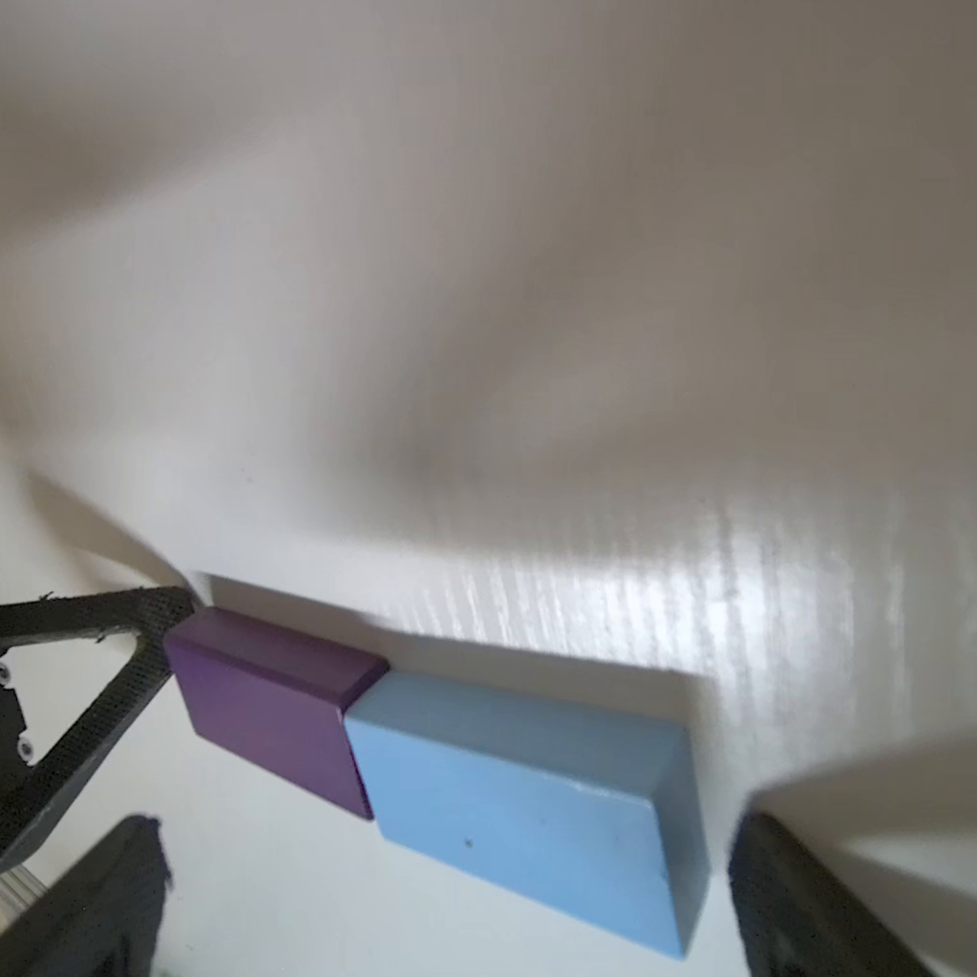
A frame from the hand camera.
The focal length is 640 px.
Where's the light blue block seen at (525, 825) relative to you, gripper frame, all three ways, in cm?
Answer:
1.3 to the right / 0.2 up / 0.5 forward
